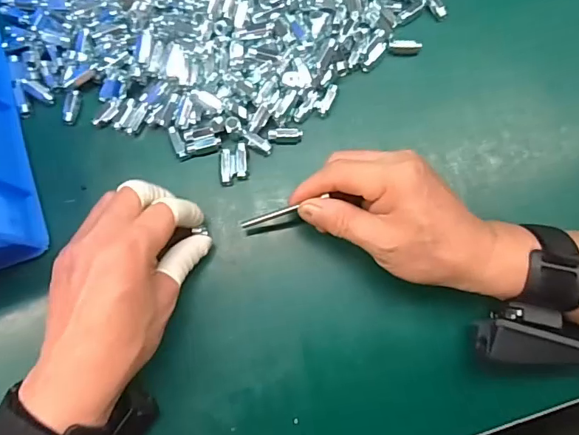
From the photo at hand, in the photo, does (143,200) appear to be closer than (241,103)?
Yes

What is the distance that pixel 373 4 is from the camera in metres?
0.392

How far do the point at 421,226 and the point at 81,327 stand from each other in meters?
0.214

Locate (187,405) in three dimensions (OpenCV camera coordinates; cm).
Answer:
(-7.3, 13.3, 35.1)

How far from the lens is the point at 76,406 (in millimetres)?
273

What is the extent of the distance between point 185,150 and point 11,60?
0.170m

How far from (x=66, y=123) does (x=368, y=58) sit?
25.8 centimetres

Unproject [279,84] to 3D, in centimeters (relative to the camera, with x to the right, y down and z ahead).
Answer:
(-0.8, -10.7, 37.0)

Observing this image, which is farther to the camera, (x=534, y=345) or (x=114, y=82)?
(x=114, y=82)

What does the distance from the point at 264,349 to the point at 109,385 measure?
0.379 ft

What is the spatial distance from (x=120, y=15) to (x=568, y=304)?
0.390 m

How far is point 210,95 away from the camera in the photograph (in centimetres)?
37.1

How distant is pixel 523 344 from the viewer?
1.068ft

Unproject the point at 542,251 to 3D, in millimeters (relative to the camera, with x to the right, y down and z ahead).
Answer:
(163, 20, 313)

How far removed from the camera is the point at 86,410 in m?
0.276

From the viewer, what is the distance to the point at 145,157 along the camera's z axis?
0.382 meters

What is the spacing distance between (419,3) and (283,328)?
29.5cm

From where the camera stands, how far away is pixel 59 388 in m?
0.274

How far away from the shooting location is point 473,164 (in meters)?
0.385

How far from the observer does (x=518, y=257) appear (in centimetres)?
31.5
